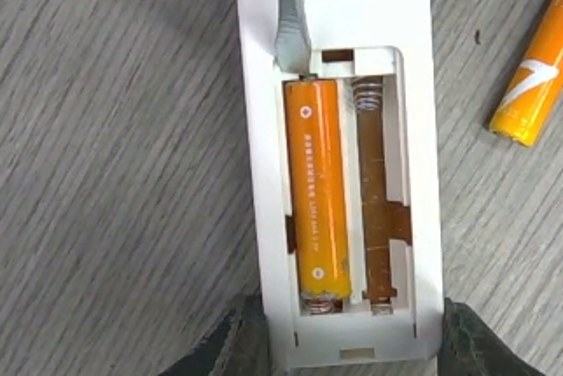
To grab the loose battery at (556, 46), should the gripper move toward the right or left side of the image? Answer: right
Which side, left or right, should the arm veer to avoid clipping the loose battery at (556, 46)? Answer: left
